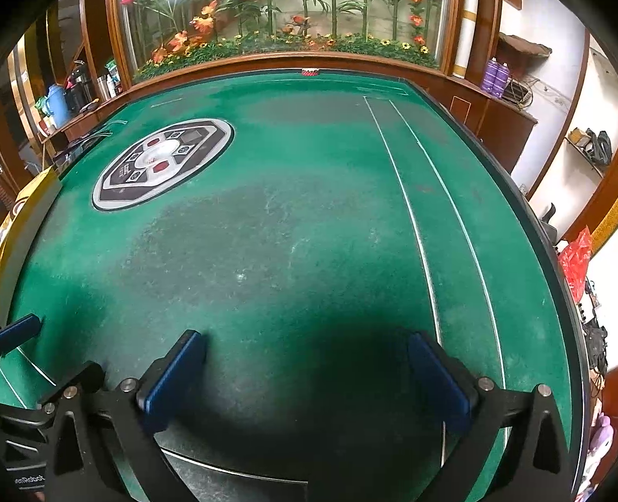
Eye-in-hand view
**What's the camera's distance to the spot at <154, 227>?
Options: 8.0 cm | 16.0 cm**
16.0 cm

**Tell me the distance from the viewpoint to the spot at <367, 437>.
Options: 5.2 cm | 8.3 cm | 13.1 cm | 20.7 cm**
8.3 cm

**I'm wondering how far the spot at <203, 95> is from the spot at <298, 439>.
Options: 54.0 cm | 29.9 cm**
54.0 cm

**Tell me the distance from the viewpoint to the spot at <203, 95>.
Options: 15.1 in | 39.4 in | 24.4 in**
15.1 in

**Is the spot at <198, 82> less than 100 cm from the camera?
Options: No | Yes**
Yes

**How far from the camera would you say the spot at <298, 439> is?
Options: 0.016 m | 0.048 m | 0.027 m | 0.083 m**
0.083 m

